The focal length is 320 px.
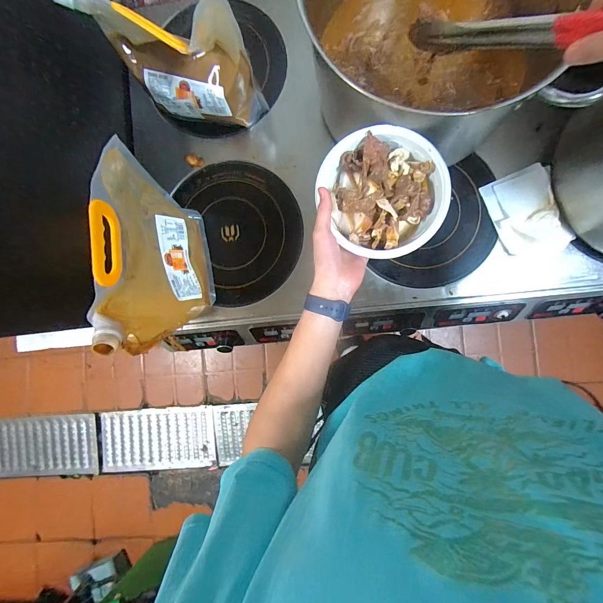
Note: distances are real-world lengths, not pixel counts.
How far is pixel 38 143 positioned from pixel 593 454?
0.73 metres

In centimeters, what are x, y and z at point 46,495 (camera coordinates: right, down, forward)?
(-119.2, 90.5, 155.8)

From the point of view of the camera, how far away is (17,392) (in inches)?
61.74

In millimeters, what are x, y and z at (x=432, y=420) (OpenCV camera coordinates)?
(132, 119, 318)

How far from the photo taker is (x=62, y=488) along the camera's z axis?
157.7 centimetres

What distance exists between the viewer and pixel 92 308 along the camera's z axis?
37.1 cm

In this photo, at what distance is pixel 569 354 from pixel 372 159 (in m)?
1.42

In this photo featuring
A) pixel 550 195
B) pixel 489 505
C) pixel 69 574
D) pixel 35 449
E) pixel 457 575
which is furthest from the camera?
pixel 35 449

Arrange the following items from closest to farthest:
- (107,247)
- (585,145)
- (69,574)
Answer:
(107,247)
(585,145)
(69,574)

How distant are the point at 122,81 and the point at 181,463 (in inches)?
60.38

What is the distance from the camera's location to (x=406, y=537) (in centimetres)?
20.3

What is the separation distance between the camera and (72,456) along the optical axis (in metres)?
1.58

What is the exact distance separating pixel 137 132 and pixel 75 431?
154.2cm

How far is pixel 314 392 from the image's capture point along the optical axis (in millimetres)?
406

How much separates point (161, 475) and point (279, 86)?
1688 millimetres

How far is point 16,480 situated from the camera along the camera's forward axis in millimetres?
1611

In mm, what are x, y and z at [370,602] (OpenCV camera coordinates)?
(39, 166, 180)

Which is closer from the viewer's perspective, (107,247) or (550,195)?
(107,247)

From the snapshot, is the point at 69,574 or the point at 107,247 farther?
the point at 69,574

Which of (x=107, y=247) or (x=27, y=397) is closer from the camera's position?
(x=107, y=247)

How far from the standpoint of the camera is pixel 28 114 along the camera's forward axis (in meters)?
0.44

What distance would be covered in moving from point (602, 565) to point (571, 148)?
0.58 m

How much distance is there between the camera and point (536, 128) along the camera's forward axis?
1.784 ft
